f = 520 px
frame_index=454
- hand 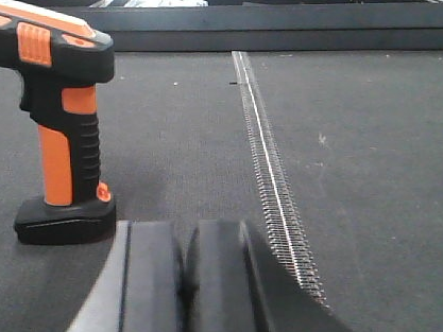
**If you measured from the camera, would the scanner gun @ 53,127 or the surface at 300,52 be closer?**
the scanner gun @ 53,127

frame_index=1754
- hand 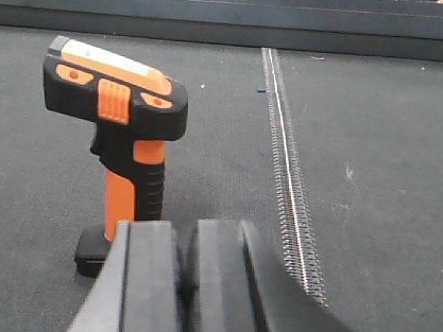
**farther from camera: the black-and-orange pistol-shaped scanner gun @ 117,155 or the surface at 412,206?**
the surface at 412,206

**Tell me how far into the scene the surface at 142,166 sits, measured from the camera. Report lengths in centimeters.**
approximately 38.7 centimetres

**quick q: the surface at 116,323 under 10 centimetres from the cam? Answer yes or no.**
yes

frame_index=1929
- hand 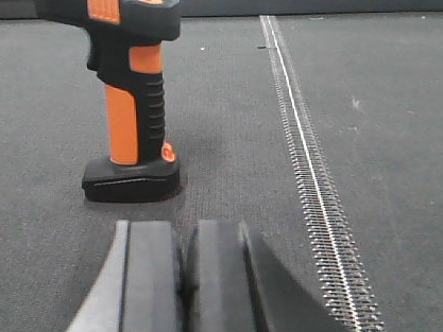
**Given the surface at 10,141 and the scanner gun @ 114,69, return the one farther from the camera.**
the surface at 10,141

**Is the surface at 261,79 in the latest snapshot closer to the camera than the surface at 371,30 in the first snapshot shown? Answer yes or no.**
yes

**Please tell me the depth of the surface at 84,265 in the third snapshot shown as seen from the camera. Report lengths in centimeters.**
approximately 34.6 centimetres

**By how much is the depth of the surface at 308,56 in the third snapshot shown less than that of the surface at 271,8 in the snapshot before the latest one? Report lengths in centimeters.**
19.6 centimetres

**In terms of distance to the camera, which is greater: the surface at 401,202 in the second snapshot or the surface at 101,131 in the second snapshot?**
the surface at 401,202 in the second snapshot

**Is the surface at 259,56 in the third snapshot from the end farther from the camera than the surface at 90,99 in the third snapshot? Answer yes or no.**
yes

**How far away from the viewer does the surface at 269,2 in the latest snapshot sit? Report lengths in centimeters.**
approximately 95.0 centimetres

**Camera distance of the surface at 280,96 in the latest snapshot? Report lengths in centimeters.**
approximately 61.1 centimetres

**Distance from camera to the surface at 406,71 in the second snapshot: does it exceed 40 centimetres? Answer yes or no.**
yes

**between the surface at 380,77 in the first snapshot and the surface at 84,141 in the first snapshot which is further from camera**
the surface at 380,77 in the first snapshot

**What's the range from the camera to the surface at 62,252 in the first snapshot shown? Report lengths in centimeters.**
approximately 40.0 centimetres

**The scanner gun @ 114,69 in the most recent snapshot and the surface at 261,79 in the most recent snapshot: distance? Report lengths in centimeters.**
approximately 31.9 centimetres

